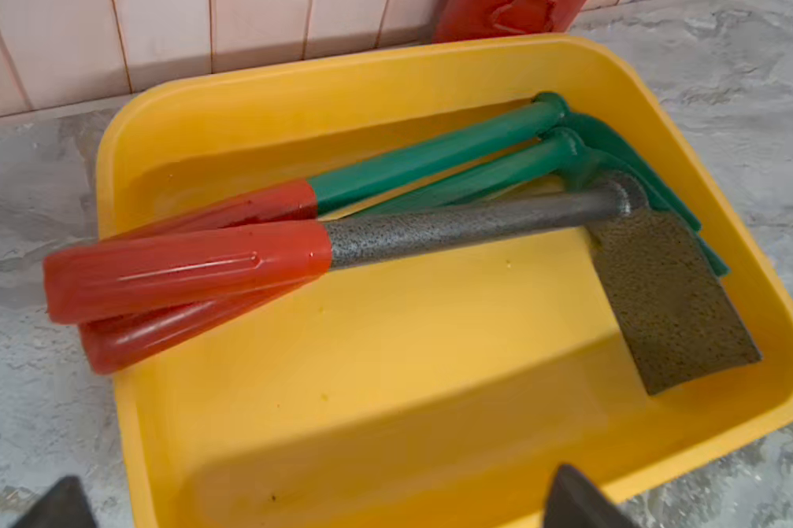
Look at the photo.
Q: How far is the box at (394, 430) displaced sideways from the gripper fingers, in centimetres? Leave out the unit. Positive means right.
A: 4.2
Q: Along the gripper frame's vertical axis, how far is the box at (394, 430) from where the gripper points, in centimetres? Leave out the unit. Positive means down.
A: 15.4
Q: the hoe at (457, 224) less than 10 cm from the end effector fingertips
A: No.
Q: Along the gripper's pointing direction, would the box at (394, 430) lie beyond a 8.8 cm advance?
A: Yes.
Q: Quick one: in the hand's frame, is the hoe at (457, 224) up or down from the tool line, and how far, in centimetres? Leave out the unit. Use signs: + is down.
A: 4.7
